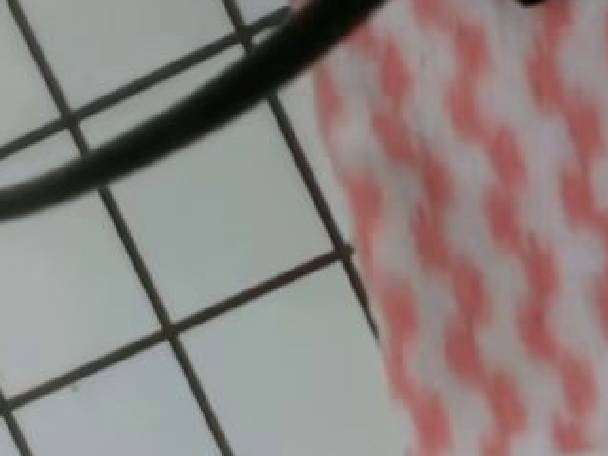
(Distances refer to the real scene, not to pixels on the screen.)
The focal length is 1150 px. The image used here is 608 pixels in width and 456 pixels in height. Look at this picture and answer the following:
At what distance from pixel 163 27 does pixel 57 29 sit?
22 mm

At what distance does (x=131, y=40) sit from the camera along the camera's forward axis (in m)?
0.243

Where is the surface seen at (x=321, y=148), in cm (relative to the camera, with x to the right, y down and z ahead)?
(0.4, -1.6, 24.3)

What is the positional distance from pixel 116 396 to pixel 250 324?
3.3 cm

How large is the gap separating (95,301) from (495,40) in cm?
9.8

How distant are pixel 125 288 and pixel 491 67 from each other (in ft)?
0.287

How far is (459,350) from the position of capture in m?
0.238

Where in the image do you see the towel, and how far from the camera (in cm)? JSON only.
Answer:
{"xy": [605, 195], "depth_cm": 23.5}

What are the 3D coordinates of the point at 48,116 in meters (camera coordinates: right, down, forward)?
(-0.054, -0.023, 0.243)

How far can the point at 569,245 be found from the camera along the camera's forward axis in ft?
0.774

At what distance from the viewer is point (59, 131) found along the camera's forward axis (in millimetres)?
243

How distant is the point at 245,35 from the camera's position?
0.241 metres

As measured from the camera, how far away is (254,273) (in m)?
0.244

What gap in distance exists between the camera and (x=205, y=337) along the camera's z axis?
0.803 feet

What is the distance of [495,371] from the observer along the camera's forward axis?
0.238 metres

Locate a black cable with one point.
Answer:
[146,144]
